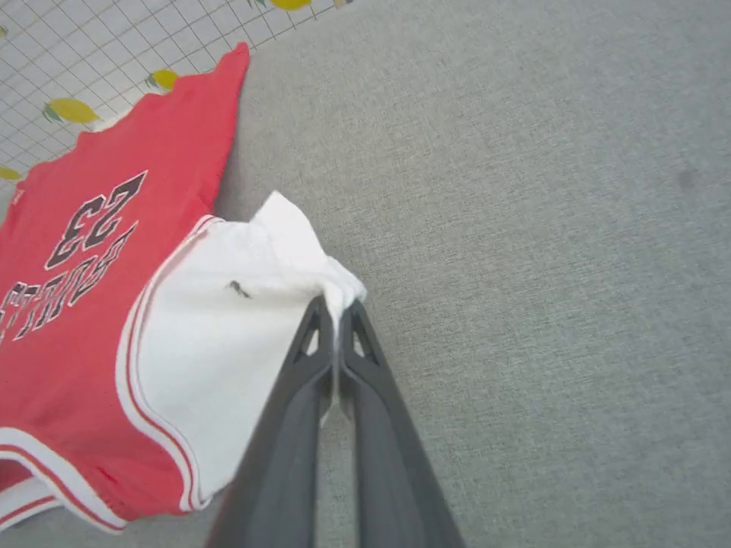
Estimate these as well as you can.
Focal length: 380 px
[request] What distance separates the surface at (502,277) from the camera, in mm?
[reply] 195mm
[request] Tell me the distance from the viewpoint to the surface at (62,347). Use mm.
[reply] 205mm
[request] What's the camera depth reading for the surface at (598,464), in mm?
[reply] 156mm
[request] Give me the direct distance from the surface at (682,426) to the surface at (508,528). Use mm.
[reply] 78mm
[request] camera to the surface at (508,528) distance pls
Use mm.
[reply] 155mm
